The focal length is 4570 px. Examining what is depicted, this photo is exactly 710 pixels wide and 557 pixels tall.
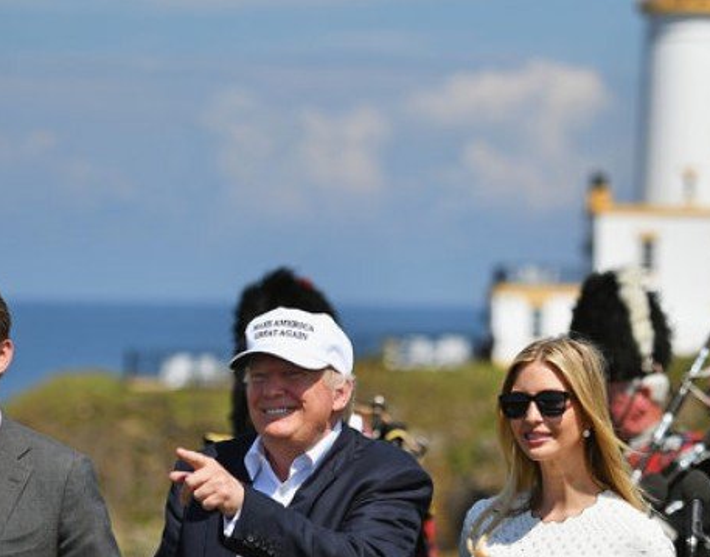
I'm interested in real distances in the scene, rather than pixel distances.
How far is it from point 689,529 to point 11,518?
5621 mm

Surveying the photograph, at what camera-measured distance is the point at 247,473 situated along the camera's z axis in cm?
1215

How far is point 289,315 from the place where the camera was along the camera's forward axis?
11793 mm

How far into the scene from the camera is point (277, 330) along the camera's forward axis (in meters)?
11.7

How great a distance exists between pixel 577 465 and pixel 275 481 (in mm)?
801

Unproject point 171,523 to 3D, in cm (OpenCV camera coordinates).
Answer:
(-48, 65, 1209)

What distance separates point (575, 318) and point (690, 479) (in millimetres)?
1796

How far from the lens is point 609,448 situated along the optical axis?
12056mm

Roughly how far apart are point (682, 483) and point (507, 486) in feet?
19.2

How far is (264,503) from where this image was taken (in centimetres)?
1107

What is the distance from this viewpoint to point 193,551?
470 inches

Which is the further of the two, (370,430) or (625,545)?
(370,430)

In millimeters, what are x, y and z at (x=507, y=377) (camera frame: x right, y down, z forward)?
(404, 262, 12126)

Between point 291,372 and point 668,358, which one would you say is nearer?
point 291,372

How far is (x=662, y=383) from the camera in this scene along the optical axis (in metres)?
18.9

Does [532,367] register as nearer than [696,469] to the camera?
Yes

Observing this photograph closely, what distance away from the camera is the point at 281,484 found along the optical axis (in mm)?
12105

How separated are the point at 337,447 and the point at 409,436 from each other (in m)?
6.00

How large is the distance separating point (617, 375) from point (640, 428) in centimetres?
33

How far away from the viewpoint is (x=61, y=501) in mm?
12355

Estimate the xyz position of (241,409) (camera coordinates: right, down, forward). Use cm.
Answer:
(-44, 51, 1769)
